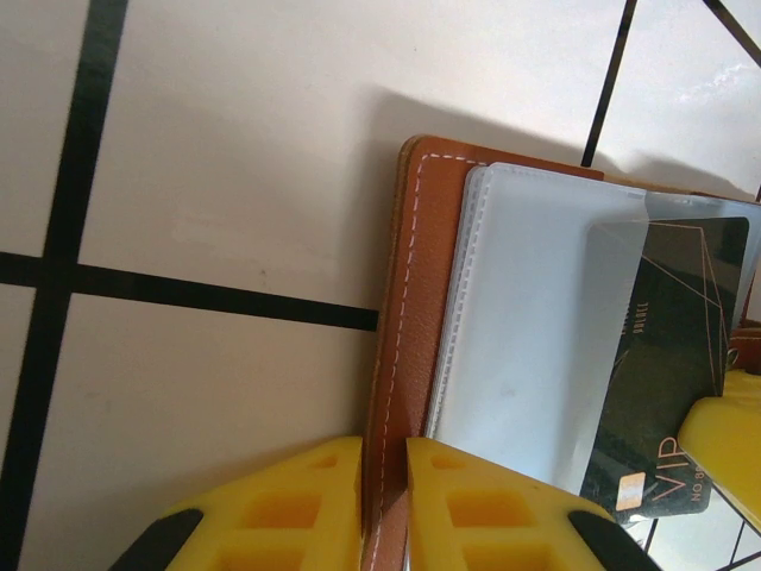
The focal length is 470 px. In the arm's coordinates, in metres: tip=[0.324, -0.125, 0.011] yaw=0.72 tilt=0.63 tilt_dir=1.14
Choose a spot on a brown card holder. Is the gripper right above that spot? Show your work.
Brown card holder: at (434, 165)
Spot straight below the gripper: (385, 459)
Gap right in the picture ≈ 0.006 m
Gap up in the picture ≈ 0.056 m
Picture right, in the arm's axes = (cos(yaw), sin(yaw)) = (cos(0.72), sin(0.72)) = (0.752, 0.659)
Picture up, in the arm's axes = (-sin(yaw), cos(yaw)) = (-0.659, 0.752)
Move = gap right × picture right + gap up × picture up = 0.006 × (0.752, 0.659) + 0.056 × (-0.659, 0.752) = (-0.032, 0.046) m
Target = tip + move = (0.324, -0.125) + (-0.032, 0.046) = (0.292, -0.079) m
Distance to move = √((-0.032)² + 0.046²) = 0.056 m
Lined up (within 0.02 m)? 0.056 ≥ 0.02, so no
